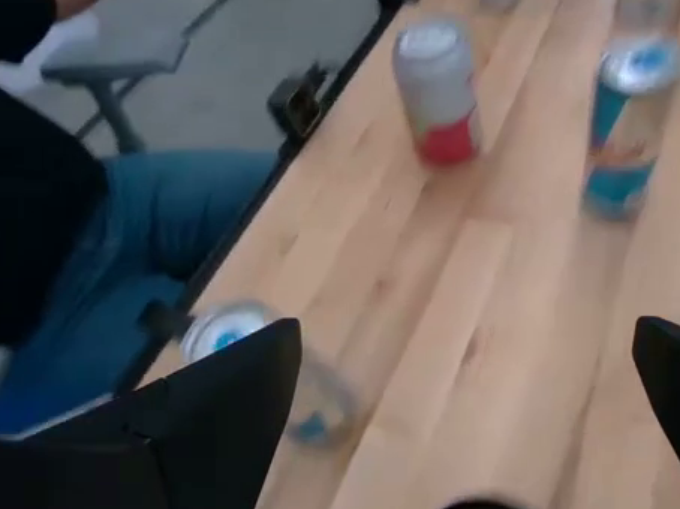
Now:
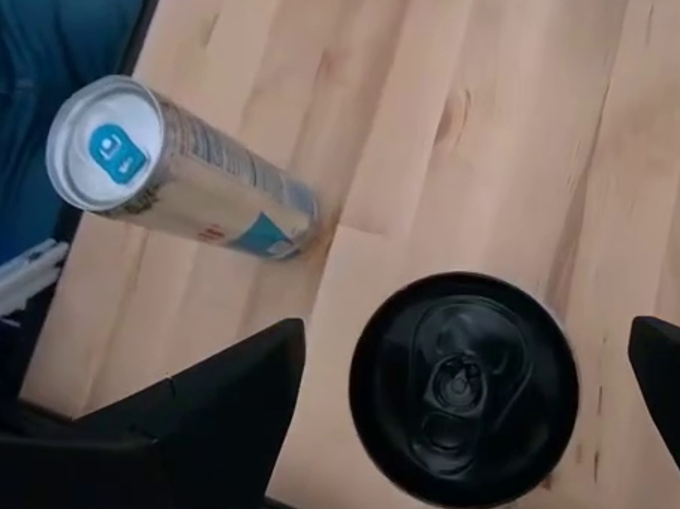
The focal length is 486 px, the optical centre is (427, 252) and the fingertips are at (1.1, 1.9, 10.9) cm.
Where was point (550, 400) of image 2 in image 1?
out of view
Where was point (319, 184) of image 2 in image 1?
[358, 385]
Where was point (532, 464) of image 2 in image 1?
out of view
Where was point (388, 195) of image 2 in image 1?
[416, 404]
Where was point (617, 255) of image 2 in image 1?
[610, 491]
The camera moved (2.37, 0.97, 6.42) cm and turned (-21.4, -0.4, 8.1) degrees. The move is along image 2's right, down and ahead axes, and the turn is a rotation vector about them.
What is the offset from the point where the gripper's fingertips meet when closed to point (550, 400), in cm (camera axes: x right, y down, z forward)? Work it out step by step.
Same point in image 1: out of view, so can't triangulate
Depth ≈ 11.3 cm
Right of the camera = (x - centre x) · depth / focal length = (550 - 427) · 11.3 / 486 = 2.9 cm
Down from the camera = (y - centre y) · depth / focal length = (400 - 252) · 11.3 / 486 = 3.4 cm
From the fingertips = (right, down, depth) - fingertips = (2.9, 3.4, 11.3) - (1.1, 1.9, 10.9) = (1.8, 1.5, 0.4) cm
Is that point where the fingertips would close? maybe
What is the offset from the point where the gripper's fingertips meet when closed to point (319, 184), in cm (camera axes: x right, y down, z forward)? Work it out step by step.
Same point in image 1: (358, 385)
Lens distortion: small
Without the rotation = (358, 385) rotated by (21.4, 0.4, -8.1) degrees = (370, 209)
Disparity in x = 370 - 319 = 51 px
Pixels from centre = 370 - 427 = -57 px
Depth = (focal length · move right - pixels from centre · move ahead) / disparity = (486 · 2.37 - (-57) · 6.42) / 51 = (1151.82 - (-365.94)) / 51 = 1517.76 / 51 = 29.8 cm
Right of the camera = (x - centre x) · depth / focal length = (319 - 427) · 29.8 / 486 = -6.6 cm
Down from the camera = (y - centre y) · depth / focal length = (184 - 252) · 29.8 / 486 = -4.2 cm
From the fingertips = (right, down, depth) - fingertips = (-6.6, -4.2, 29.8) - (1.1, 1.9, 10.9) = (-7.7, -6.1, 18.9) cm
Is that point where the fingertips would close? no
